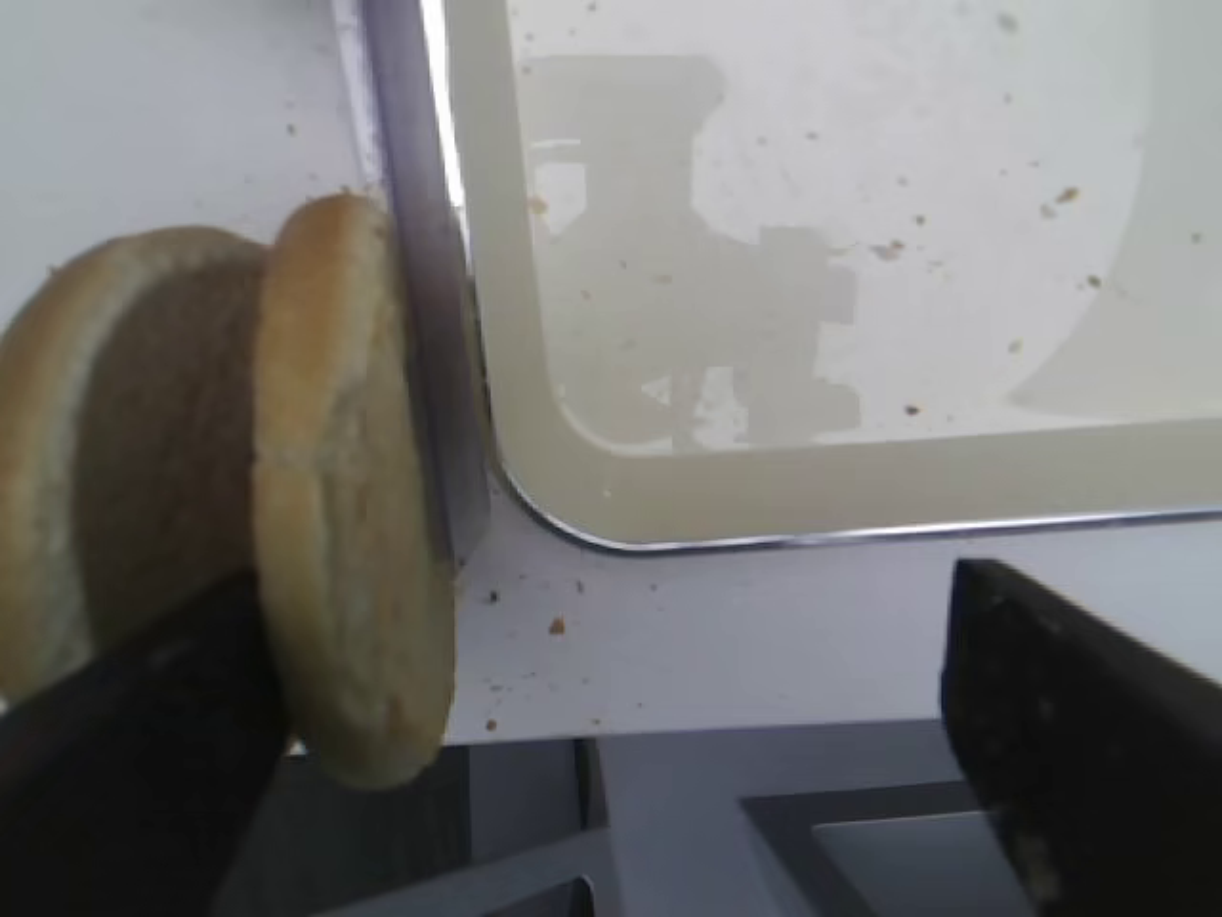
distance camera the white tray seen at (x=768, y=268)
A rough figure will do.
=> 7 inches.
